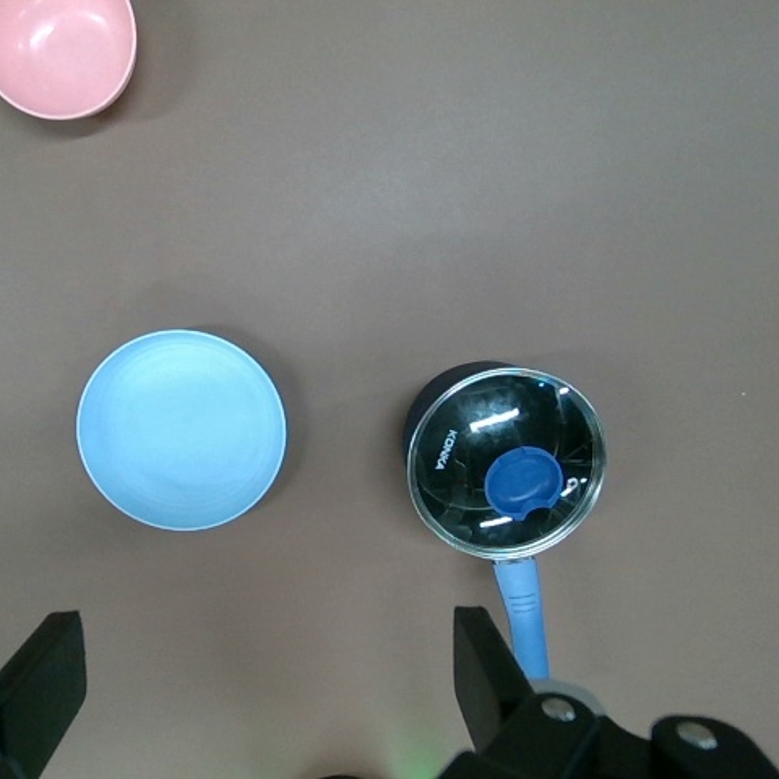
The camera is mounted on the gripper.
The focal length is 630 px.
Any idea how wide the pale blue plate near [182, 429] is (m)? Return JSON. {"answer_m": 0.203}
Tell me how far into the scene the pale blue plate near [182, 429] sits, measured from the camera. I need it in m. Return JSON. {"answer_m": 0.631}
